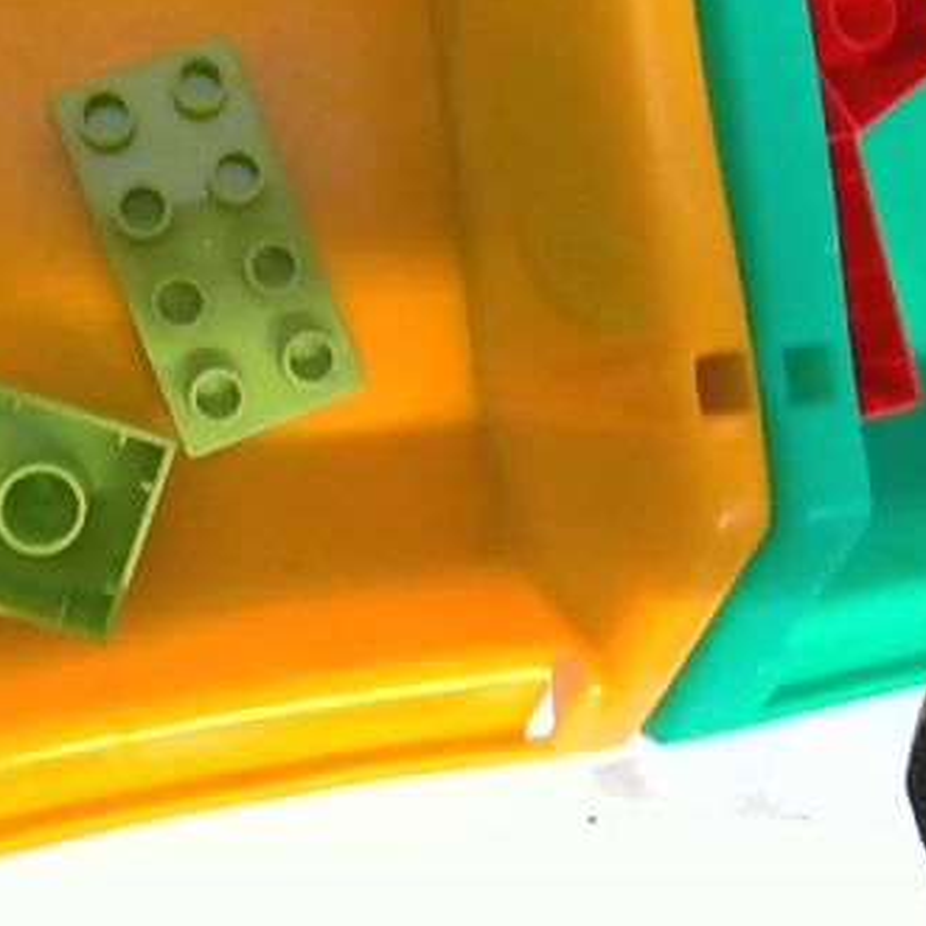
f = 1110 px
(1) From the camera's view, would pushing the long lime brick at column 209, row 242 on its right side make it slide toward the square lime brick at column 35, row 506?
Solution: yes
(2) If this photo were rotated 90 degrees clockwise, would the green bin at column 742, row 136 end up nearer the bottom or top?
Solution: bottom
(3) Sweeping your eyes across the image from right to left, which do you reach first, the square lime brick at column 35, row 506 or the long lime brick at column 209, row 242?
Solution: the long lime brick
(4) Looking from the bottom of the picture upward, is the long lime brick at column 209, row 242 seen later than the square lime brick at column 35, row 506?
Solution: yes
